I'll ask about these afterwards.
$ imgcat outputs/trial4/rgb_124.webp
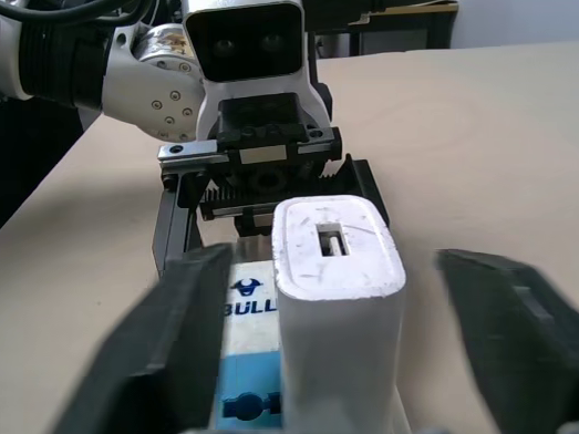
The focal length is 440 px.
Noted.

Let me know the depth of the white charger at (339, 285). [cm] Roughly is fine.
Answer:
8 centimeters
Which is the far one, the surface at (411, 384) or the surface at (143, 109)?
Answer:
the surface at (143, 109)
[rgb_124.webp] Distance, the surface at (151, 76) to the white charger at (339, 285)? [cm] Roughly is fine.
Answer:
21 centimeters
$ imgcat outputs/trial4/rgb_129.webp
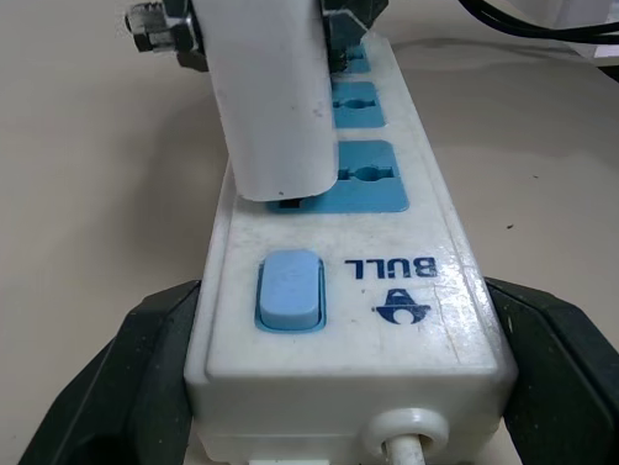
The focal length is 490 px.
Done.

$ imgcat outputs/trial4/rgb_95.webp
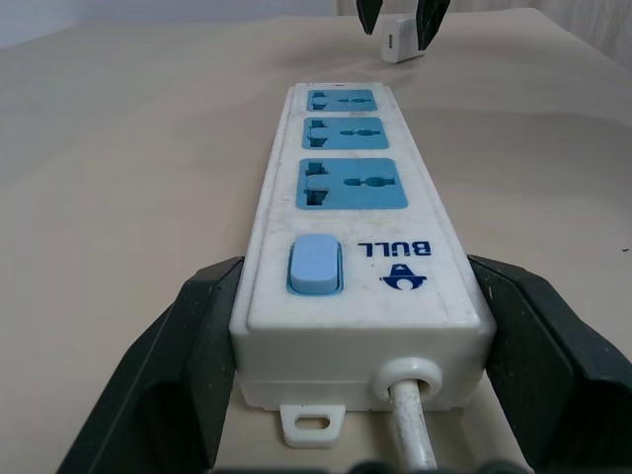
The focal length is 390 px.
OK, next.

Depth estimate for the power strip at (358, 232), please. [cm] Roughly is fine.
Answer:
10 centimeters
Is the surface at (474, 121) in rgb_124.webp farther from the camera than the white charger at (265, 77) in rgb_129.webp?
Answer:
yes
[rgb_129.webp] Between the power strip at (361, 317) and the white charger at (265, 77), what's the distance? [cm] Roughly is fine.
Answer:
5 centimeters
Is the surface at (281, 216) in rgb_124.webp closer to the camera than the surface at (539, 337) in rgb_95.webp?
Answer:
no
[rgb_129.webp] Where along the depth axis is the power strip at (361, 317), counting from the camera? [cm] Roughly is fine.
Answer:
9 centimeters
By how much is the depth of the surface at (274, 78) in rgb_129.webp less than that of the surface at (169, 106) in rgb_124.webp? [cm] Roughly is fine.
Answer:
17 centimeters
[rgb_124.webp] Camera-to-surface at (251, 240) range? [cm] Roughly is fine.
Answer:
21 centimeters
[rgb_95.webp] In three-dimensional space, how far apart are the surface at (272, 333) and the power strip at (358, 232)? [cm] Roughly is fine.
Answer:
4 centimeters
